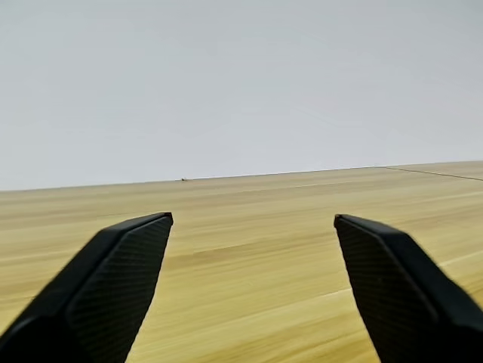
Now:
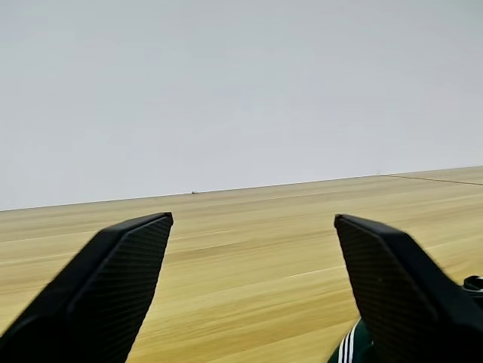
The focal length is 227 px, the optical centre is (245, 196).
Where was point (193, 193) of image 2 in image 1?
[183, 180]
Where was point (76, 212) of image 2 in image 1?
[43, 199]
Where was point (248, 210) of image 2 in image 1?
[248, 202]
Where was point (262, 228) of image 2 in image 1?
[268, 224]
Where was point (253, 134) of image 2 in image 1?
[251, 116]
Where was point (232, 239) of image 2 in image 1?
[236, 238]
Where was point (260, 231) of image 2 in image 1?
[267, 228]
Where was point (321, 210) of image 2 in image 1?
[329, 204]
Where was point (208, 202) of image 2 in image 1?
[201, 191]
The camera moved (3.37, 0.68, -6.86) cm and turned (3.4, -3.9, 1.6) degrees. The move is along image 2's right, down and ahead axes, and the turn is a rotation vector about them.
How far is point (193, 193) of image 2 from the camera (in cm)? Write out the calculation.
Same point in image 1: (183, 180)
Lens distortion: small
With the camera's turn undone = (183, 180) rotated by (-3.4, 3.9, -1.6) degrees = (199, 195)
Disparity in x = 199 - 193 = 6 px, too small to triangulate
Estimated depth ≈ 75.5 cm
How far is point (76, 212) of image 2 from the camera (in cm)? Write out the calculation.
Same point in image 1: (43, 199)
Lens distortion: small
With the camera's turn undone = (43, 199) rotated by (-3.4, 3.9, -1.6) degrees = (69, 217)
Disparity in x = 69 - 76 = -7 px, too small to triangulate
Estimated depth ≈ 56.2 cm
